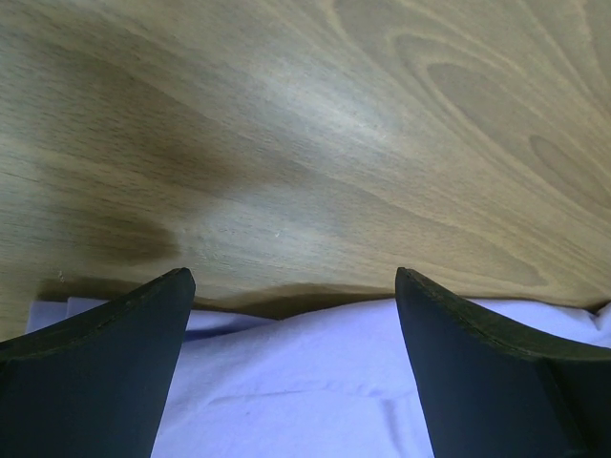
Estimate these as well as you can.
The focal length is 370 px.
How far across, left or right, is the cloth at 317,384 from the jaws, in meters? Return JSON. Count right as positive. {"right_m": 0.012}
